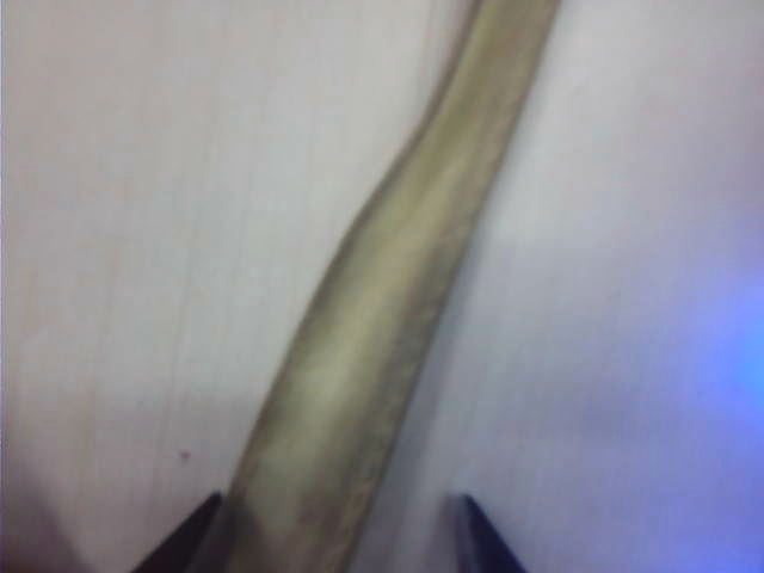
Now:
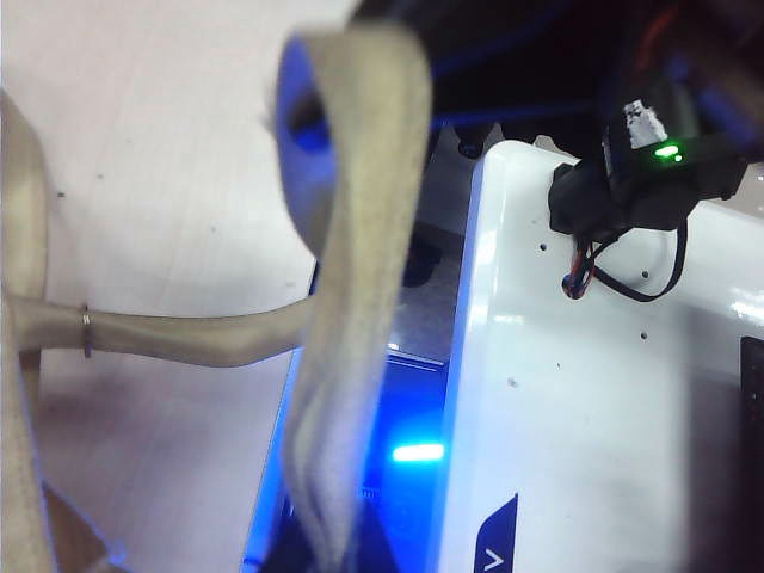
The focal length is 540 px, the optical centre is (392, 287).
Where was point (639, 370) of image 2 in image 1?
out of view
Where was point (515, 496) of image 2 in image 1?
out of view
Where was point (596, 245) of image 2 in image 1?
out of view
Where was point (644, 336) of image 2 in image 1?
out of view
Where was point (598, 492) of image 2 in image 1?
out of view
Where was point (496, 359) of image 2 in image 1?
out of view
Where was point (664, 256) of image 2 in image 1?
out of view
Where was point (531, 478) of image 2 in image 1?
out of view
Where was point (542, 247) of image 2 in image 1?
out of view
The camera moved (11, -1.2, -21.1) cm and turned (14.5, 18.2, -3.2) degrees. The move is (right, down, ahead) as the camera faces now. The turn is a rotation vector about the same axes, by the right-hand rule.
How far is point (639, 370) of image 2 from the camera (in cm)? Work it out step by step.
Same point in image 1: out of view, so can't triangulate
Depth ~ 41.7 cm
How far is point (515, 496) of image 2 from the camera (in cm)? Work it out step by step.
Same point in image 1: out of view, so can't triangulate
Depth ~ 36.3 cm
